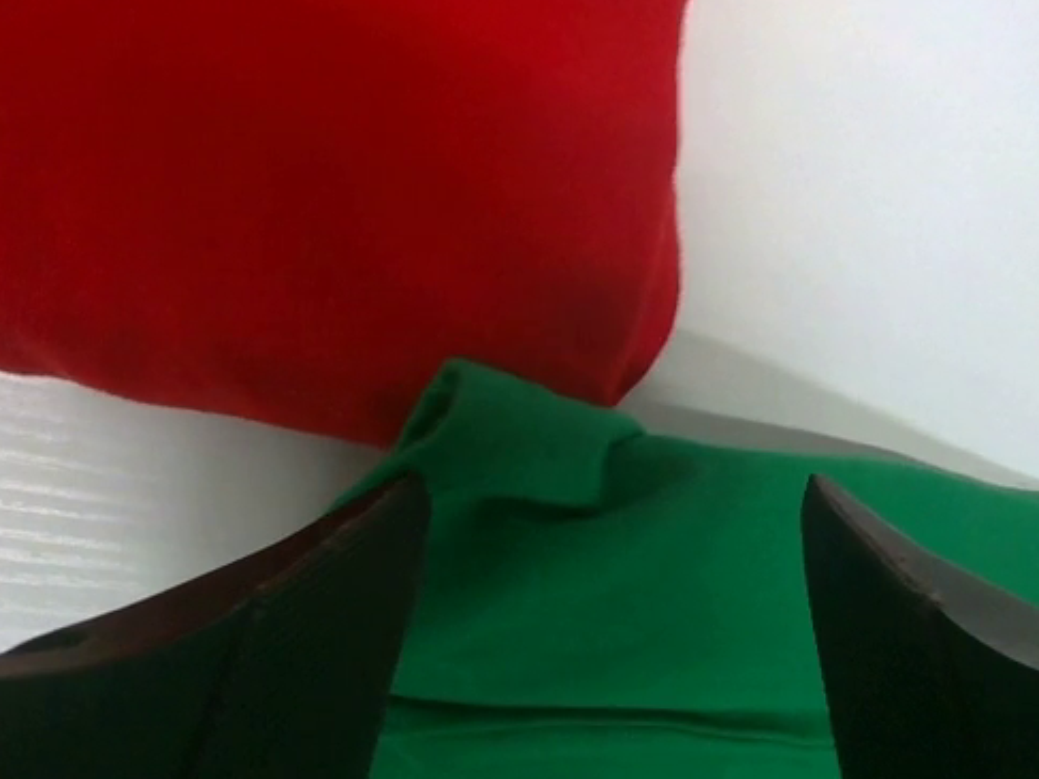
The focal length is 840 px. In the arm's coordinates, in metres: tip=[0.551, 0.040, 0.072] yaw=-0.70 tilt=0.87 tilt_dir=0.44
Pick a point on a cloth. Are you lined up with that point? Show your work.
Cloth: at (312, 137)
Where the gripper would land if lowered straight down: (562, 467)
Gap right in the picture ≈ -0.047 m
Gap up in the picture ≈ 0.059 m
Picture right, in the arm's axes = (cos(yaw), sin(yaw)) = (cos(-0.70), sin(-0.70)) = (0.765, -0.644)
Picture up, in the arm's axes = (-sin(yaw), cos(yaw)) = (0.644, 0.765)
Move = gap right · picture right + gap up · picture up = -0.047 · (0.765, -0.644) + 0.059 · (0.644, 0.765) = (0.002, 0.075) m
New position = tip + move = (0.551, 0.040) + (0.002, 0.075) = (0.553, 0.115) m
Length of the move = √(0.002² + 0.075²) = 0.075 m
Lined up (within 0.02 m)? 0.075 ≥ 0.02, so no
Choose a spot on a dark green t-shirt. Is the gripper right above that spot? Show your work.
Dark green t-shirt: at (606, 730)
Where the gripper would land if lowered straight down: (562, 467)
Gap right in the picture ≈ 0.023 m
Gap up in the picture ≈ -0.076 m
Picture right, in the arm's axes = (cos(yaw), sin(yaw)) = (cos(-0.70), sin(-0.70)) = (0.765, -0.644)
Picture up, in the arm's axes = (-sin(yaw), cos(yaw)) = (0.644, 0.765)
Move = gap right · picture right + gap up · picture up = 0.023 · (0.765, -0.644) + (-0.076) · (0.644, 0.765) = (-0.031, -0.073) m
New position = tip + move = (0.551, 0.040) + (-0.031, -0.073) = (0.520, -0.033) m
Length of the move = √((-0.031)² + (-0.073)²) = 0.079 m
Lined up (within 0.02 m)? 0.079 ≥ 0.02, so no
